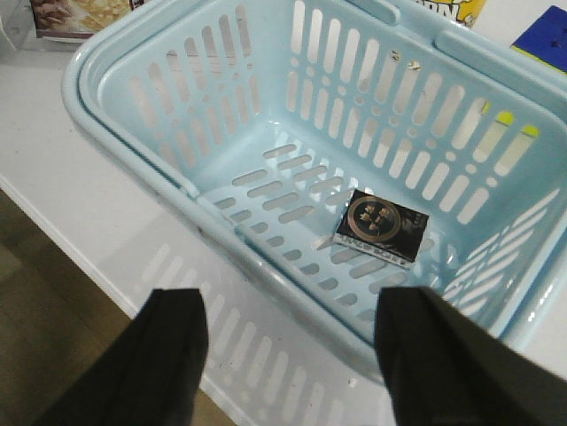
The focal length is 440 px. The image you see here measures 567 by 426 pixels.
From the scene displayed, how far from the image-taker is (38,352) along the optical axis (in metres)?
1.087

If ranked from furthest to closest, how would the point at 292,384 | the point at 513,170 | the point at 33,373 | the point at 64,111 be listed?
the point at 33,373 > the point at 64,111 > the point at 292,384 > the point at 513,170

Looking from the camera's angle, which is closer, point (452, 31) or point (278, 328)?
point (452, 31)

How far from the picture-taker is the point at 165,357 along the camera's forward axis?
84mm

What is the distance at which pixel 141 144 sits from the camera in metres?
0.259

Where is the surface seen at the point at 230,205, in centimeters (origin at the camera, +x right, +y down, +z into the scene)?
(-5.0, 0.3, 43.9)

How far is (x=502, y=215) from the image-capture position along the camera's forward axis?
349mm

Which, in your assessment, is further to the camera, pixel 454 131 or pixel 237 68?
pixel 237 68

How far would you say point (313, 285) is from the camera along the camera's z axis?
0.704ft

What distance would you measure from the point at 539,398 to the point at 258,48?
1.266ft

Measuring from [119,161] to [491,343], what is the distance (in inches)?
8.99

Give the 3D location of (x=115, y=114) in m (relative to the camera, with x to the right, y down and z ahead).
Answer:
(-0.117, -0.062, 0.311)

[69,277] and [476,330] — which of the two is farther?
[69,277]

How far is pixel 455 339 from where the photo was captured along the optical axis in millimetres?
85

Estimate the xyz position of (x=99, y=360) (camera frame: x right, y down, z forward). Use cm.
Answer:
(-3.4, 3.0, 8.3)

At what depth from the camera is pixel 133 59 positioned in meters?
0.311

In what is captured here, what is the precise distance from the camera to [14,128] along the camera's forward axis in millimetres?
500

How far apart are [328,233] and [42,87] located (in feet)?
1.273

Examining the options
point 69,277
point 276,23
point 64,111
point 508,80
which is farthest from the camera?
point 69,277

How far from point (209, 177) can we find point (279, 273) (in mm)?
257

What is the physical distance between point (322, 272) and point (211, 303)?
0.346ft

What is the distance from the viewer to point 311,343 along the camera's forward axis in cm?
38.0
